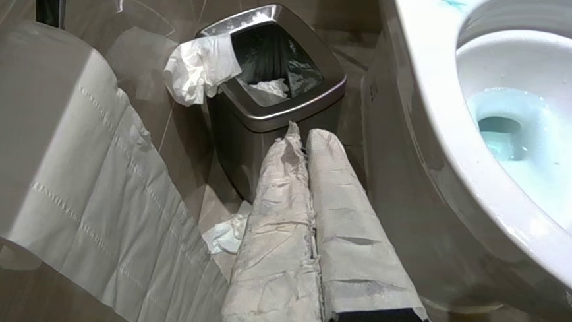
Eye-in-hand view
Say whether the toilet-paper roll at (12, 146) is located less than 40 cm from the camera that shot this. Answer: Yes.
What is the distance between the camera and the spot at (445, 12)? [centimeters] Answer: 53.0 cm.
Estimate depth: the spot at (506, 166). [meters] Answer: 0.638 m.
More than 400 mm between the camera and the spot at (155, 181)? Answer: No.
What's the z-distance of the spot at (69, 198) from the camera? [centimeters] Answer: 19.3 cm.
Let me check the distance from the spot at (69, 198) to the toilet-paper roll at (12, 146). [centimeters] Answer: 3.5 cm.
